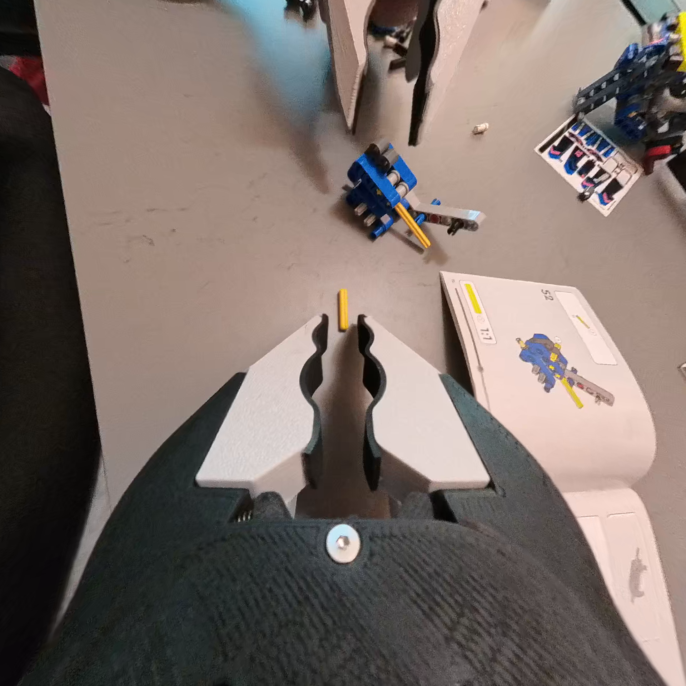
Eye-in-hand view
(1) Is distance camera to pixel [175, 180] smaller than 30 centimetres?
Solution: yes
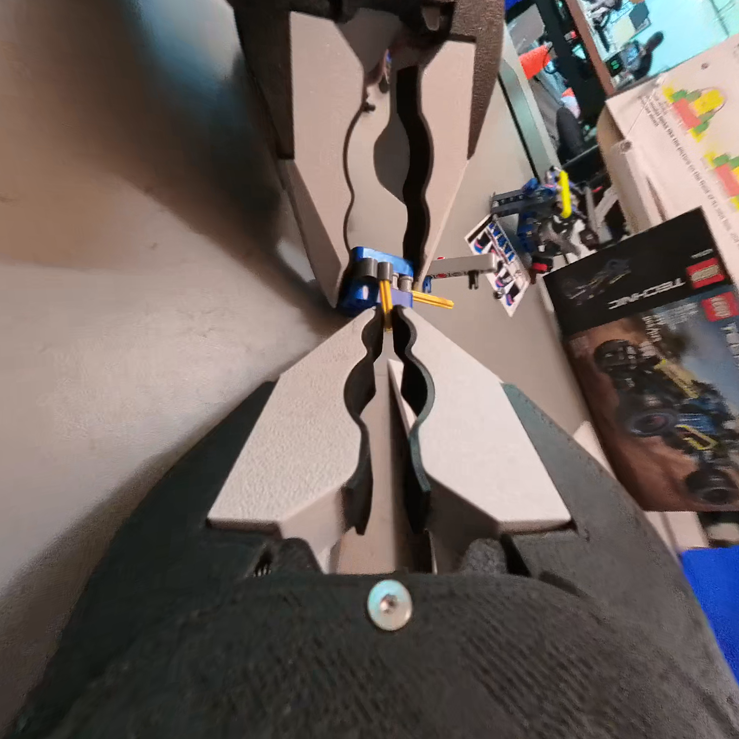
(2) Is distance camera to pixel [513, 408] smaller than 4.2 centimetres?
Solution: no
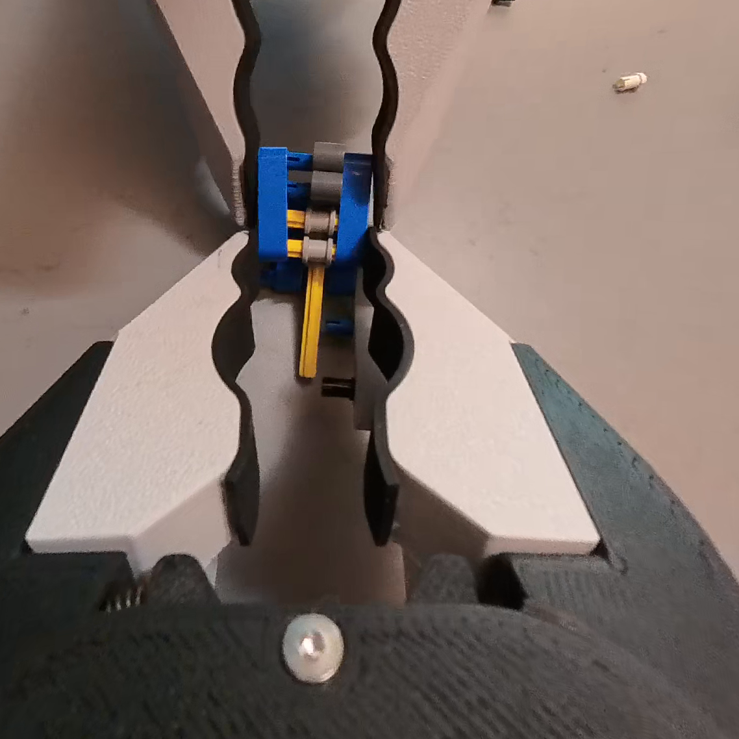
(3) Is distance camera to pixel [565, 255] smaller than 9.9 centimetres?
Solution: no
